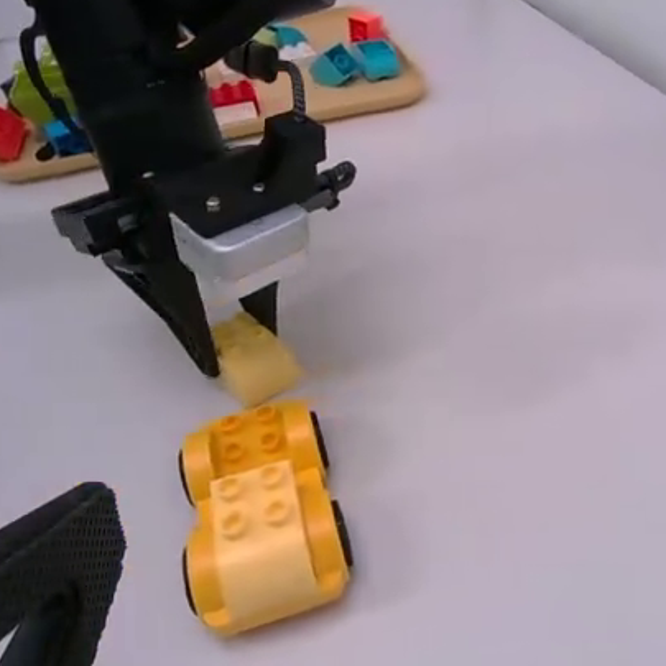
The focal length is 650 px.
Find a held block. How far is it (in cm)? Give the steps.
Location: (252, 359)
Edges: (220, 372), (282, 341)
Size in the image = √((282 − 220)² + (372 − 341)²) = 69 px
Physical size ≈ 3.4 cm
Depth = focal length × physical size ÷ size in the image = 650 × 3.4 ÷ 69 = 32.0 cm
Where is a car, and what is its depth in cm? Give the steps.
Location: (262, 533)
Edges: (187, 535), (331, 498)
Size in the image = √((331 − 187)² + (535 − 498)²) = 149 px
Physical size ≈ 5.5 cm
Depth = focal length × physical size ÷ size in the image = 650 × 5.5 ÷ 149 = 24.0 cm
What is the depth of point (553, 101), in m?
0.575
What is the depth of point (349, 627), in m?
0.243
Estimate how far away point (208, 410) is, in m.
0.326
